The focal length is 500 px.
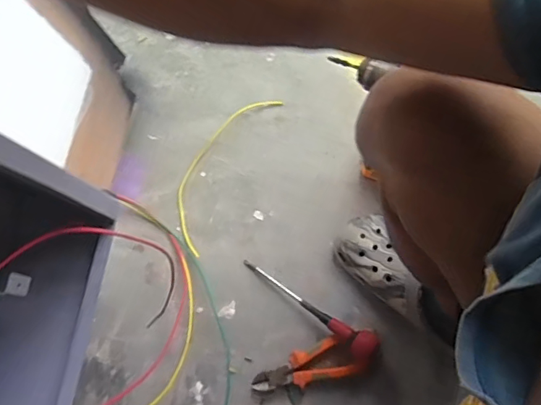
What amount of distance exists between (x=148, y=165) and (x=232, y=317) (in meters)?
0.275

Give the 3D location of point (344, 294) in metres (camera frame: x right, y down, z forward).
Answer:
(0.109, 0.137, 0.726)

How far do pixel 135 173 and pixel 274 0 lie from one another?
0.544 m

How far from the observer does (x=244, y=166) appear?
31.09 inches

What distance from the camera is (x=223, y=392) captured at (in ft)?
2.259

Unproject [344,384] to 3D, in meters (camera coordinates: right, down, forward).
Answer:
(0.101, 0.251, 0.674)

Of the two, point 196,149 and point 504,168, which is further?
point 196,149

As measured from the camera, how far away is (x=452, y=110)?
1.104 feet

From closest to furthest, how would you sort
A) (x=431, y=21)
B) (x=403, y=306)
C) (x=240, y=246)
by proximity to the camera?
1. (x=431, y=21)
2. (x=403, y=306)
3. (x=240, y=246)

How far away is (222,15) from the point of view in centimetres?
30.8

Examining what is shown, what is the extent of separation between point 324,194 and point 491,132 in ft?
1.475

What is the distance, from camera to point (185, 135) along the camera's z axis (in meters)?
0.815

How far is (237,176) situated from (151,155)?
140mm

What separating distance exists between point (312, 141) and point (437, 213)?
44.8cm

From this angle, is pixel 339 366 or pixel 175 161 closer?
pixel 339 366

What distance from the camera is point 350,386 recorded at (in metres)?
0.674

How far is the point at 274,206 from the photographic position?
30.36 inches

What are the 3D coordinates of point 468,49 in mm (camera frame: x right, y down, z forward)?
(109, -85, 265)

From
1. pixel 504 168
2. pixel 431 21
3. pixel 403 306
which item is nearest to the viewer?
pixel 431 21

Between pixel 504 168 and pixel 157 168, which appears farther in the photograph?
pixel 157 168

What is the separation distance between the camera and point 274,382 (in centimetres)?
67.6

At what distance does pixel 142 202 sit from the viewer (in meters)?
0.774

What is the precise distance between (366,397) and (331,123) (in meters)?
0.415
